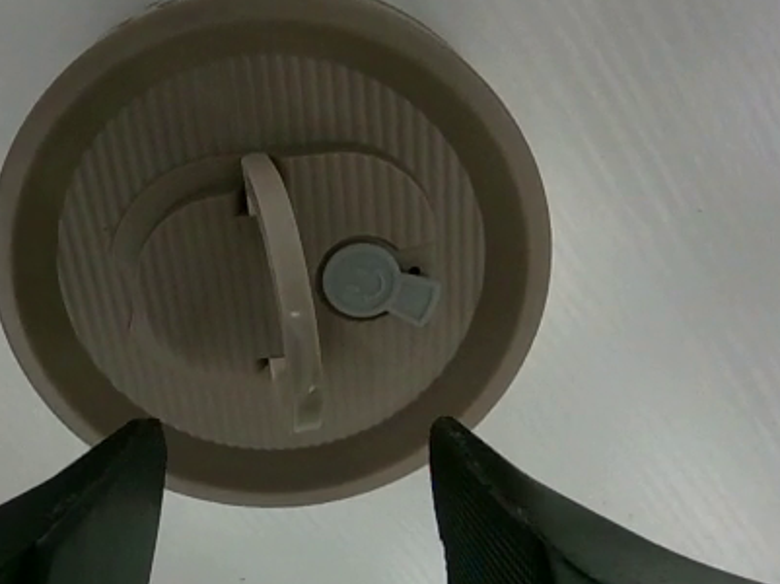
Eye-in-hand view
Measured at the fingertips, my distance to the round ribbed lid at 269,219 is 4.3cm.
